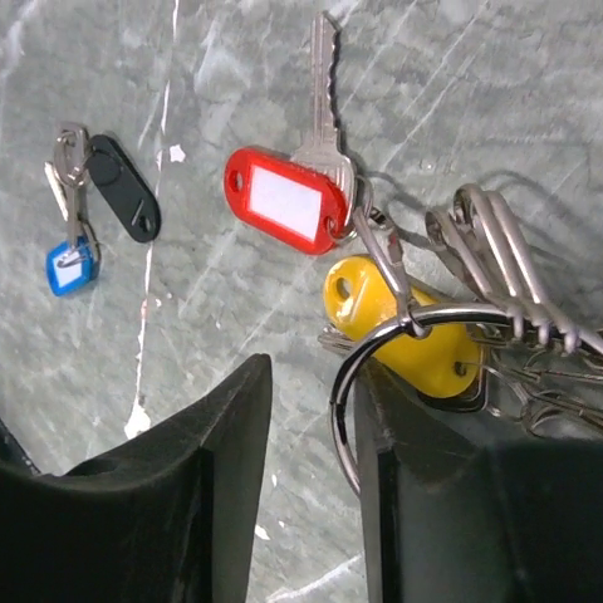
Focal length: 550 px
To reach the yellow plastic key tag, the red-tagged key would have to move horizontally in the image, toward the right.
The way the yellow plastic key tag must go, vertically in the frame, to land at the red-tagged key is up.
